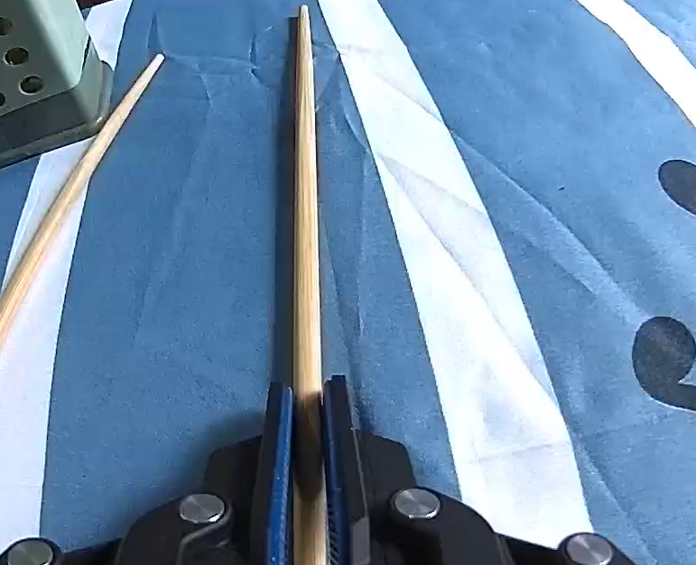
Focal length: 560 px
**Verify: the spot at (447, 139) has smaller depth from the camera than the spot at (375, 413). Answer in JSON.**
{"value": false}

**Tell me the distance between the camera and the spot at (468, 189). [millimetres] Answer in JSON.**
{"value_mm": 171}

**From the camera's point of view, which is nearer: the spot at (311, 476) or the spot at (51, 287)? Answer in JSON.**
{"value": "spot at (311, 476)"}

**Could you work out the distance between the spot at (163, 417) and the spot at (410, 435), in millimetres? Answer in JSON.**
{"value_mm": 62}

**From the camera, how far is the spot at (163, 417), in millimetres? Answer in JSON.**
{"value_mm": 135}

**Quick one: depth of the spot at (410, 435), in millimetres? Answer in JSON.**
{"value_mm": 128}

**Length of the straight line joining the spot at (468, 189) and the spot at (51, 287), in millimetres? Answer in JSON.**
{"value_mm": 138}

